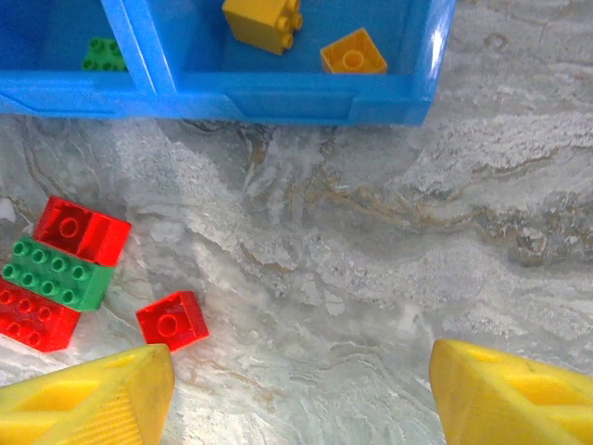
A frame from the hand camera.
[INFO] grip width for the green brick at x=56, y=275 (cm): 3
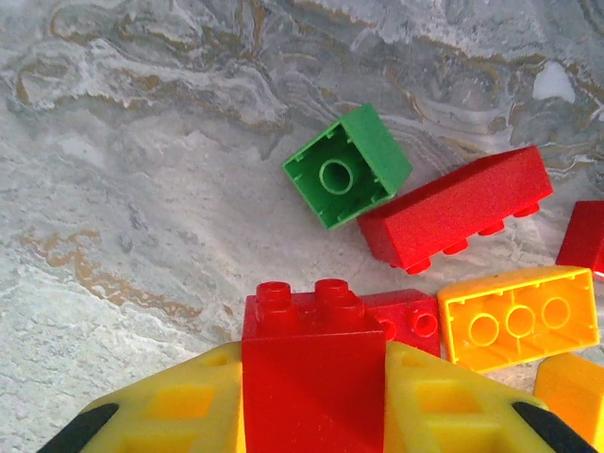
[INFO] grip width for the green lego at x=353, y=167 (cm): 4
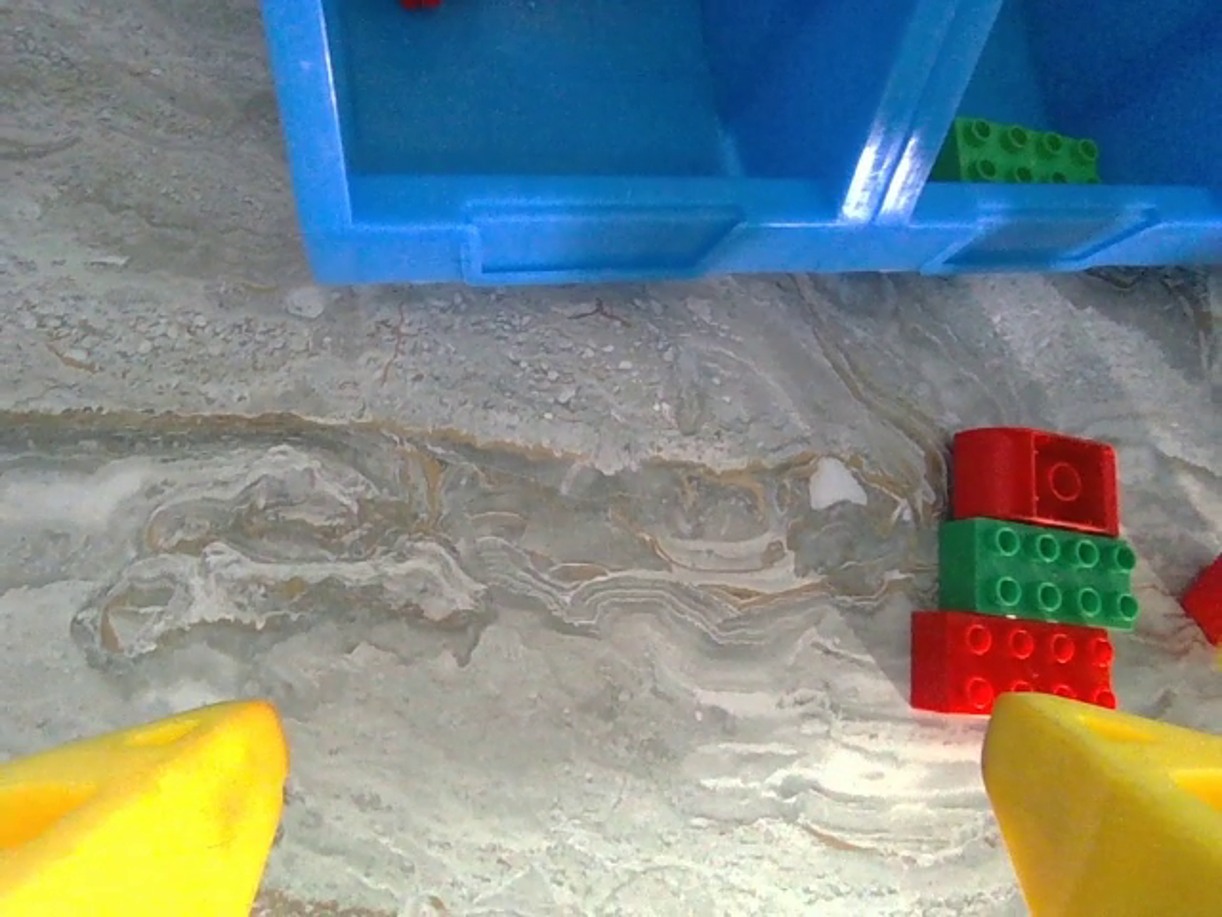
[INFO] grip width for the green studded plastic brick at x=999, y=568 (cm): 3
